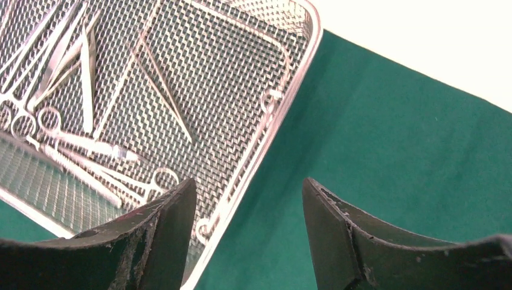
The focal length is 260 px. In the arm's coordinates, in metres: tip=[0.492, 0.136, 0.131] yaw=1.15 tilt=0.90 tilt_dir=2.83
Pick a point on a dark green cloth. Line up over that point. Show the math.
Dark green cloth: pixel (400, 141)
Where the gripper would land: (265, 170)
Error right in the picture ≈ 0.123 m
Error up in the picture ≈ 0.027 m
Picture right, in the arm's axes = (cos(yaw), sin(yaw)) = (cos(1.15), sin(1.15)) = (0.408, 0.913)
Picture up, in the arm's axes = (-sin(yaw), cos(yaw)) = (-0.913, 0.408)
Move = error right × picture right + error up × picture up = 0.123 × (0.408, 0.913) + 0.027 × (-0.913, 0.408) = (0.026, 0.123) m
Goal = tip + move = (0.492, 0.136) + (0.026, 0.123) = (0.518, 0.259) m
Length of the move = √(0.026² + 0.123²) = 0.126 m
Lined up to begin with (within 0.02 m)? 0.126 ≥ 0.02, so no
